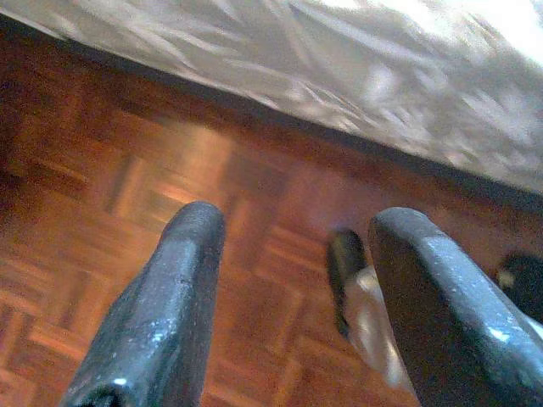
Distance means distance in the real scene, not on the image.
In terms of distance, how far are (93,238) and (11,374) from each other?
0.331 m

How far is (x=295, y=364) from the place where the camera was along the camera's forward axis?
660 mm

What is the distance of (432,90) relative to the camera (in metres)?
0.335

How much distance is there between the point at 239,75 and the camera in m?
0.428

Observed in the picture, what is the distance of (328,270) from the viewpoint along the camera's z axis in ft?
2.129

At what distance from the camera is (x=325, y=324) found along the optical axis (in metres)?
0.656

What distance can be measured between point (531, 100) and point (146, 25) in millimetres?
408

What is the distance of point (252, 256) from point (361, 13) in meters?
0.475

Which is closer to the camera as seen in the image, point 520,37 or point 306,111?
point 520,37

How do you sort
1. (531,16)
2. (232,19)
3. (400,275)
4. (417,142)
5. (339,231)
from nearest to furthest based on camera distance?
1. (400,275)
2. (531,16)
3. (232,19)
4. (417,142)
5. (339,231)

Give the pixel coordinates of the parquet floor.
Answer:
[102, 145]

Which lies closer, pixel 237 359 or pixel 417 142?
pixel 417 142

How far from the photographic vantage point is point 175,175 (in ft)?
2.206

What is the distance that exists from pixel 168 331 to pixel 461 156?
1.534ft

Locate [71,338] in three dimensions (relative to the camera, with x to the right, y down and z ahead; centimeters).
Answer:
(-41.0, 27.8, 69.3)

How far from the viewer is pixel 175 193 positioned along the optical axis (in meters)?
0.672

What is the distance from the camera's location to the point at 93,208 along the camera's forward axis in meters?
0.694

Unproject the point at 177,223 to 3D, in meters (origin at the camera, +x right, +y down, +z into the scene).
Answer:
(-0.023, 0.005, 0.085)
